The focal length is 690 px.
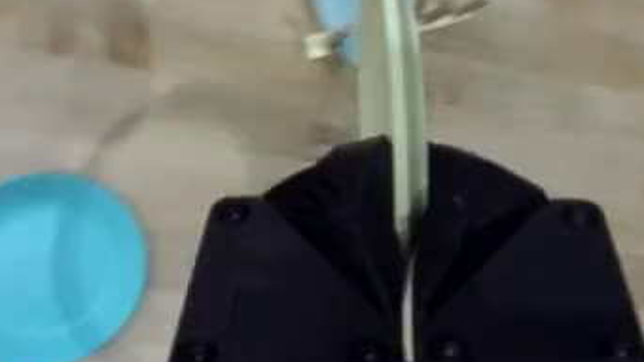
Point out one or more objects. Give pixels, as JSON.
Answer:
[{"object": "cream plate", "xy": [389, 82]}]

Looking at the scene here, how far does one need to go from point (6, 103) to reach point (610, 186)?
446 mm

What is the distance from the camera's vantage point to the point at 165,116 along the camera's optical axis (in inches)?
18.06

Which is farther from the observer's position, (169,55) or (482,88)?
(482,88)

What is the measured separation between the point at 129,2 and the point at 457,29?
23.3 cm

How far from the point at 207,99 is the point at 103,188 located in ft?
0.276

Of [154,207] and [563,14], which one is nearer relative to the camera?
[154,207]

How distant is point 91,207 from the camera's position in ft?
1.455

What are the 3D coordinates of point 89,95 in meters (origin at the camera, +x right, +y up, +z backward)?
(-0.143, 0.054, -0.446)

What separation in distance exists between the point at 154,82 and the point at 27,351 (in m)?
0.175

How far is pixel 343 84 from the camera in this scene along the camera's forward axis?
48.9cm

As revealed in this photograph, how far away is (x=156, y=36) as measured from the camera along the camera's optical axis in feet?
1.489

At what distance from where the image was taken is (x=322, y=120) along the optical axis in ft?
1.596

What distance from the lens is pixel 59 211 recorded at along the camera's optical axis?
17.28 inches

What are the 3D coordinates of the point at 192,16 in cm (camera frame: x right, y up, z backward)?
(-8.5, 10.9, -45.9)

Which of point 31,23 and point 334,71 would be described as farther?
point 334,71

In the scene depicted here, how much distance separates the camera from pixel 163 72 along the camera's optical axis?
17.98 inches

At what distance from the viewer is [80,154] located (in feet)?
1.465
